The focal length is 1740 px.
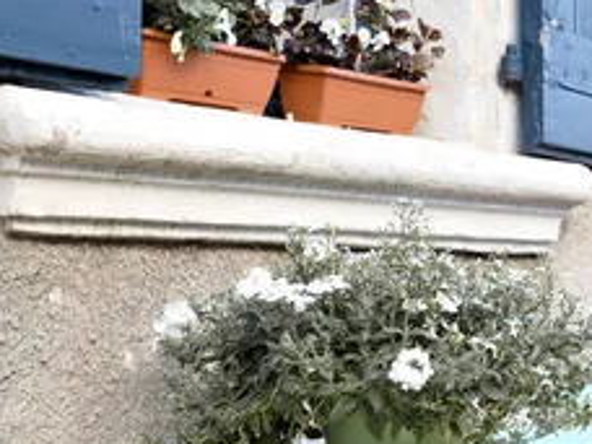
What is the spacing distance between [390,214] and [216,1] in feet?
1.85

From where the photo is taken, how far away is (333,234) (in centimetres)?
306

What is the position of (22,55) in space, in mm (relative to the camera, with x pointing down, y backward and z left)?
(-263, -2786, 433)

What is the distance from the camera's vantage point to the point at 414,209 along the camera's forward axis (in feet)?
9.95

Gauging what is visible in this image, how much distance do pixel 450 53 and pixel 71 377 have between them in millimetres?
1403

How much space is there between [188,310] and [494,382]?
54 cm

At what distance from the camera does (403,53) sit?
3813 mm

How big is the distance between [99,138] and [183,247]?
428 mm

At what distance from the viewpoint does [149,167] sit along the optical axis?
9.90ft

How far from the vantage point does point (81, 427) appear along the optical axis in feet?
9.87

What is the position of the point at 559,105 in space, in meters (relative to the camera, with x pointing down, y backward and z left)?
(-0.27, -4.07, -0.62)

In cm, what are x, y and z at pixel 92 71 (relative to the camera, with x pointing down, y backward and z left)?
(-25, -293, 34)

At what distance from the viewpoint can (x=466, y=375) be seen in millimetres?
2635

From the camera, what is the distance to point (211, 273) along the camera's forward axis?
3.29 meters

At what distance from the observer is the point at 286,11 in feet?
12.0

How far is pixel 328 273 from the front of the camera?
9.16ft

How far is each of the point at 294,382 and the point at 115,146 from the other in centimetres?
52

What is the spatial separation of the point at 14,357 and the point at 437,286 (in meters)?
0.72
